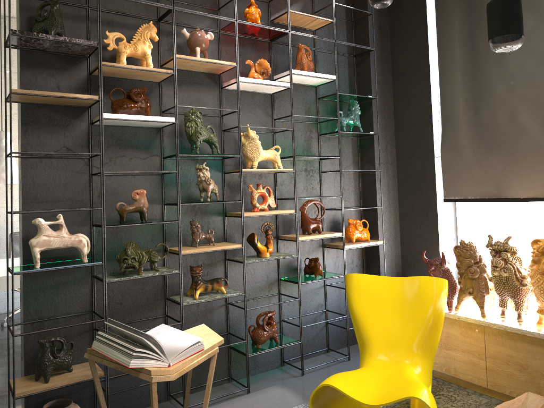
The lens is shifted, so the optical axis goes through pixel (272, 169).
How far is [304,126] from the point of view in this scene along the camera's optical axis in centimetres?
418

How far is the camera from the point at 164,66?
3429mm

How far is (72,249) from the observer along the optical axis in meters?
3.02

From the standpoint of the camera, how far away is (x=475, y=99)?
3.88 m

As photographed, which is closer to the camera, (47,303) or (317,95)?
(47,303)

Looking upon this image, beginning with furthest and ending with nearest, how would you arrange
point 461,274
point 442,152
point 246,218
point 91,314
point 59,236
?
1. point 442,152
2. point 246,218
3. point 461,274
4. point 91,314
5. point 59,236

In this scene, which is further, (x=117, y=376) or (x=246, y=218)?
(x=246, y=218)

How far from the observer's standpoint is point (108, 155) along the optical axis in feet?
10.5

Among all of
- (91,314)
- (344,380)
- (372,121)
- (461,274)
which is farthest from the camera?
(372,121)

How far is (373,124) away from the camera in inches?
174

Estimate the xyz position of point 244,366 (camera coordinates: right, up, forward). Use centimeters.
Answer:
(-21, -155, 369)

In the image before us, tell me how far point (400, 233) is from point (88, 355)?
3000 mm

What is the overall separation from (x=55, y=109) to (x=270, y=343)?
2.30m

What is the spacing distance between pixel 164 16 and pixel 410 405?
3.06 metres

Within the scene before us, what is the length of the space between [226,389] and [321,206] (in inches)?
66.5

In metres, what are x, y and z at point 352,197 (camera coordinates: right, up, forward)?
(0.76, -0.27, 4.46)

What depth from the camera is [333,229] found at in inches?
170

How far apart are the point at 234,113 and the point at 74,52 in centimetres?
125

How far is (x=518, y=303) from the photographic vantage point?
3.03 metres

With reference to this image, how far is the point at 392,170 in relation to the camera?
454cm

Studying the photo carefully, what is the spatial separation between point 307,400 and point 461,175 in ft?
7.20

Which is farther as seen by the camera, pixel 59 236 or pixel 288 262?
pixel 288 262

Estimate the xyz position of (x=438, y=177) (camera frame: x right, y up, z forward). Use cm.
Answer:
(149, -6, 423)
